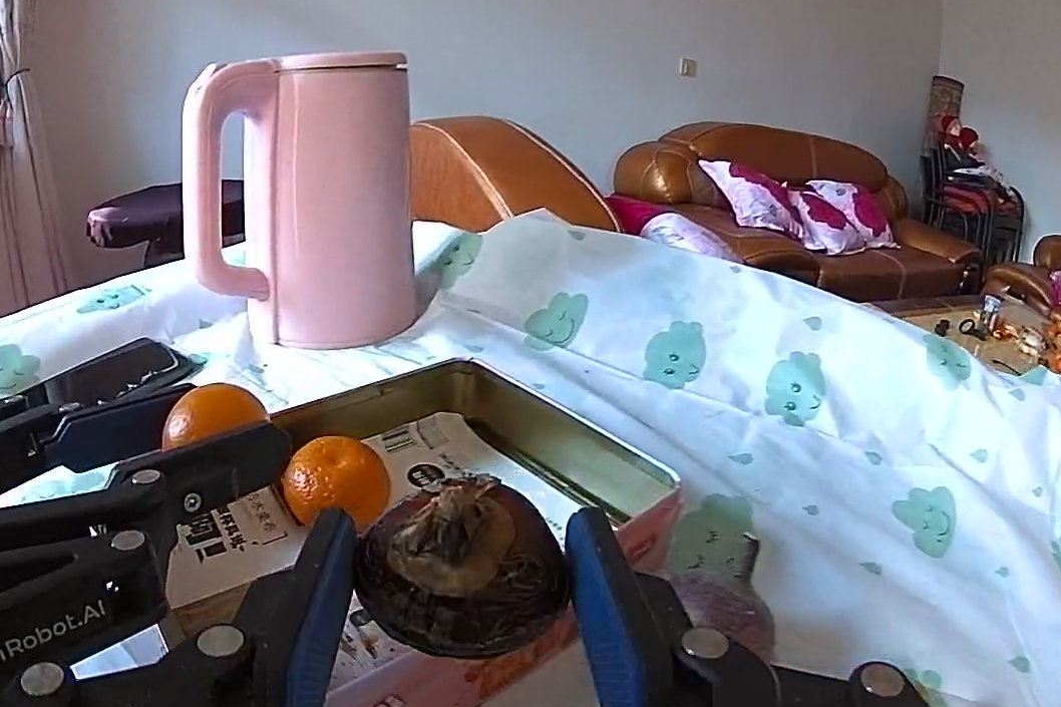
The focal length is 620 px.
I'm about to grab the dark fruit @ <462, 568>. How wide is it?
1.5 in.
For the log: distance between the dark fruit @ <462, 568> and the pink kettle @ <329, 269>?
13.9 in.
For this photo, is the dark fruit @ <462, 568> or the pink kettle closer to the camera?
The dark fruit.
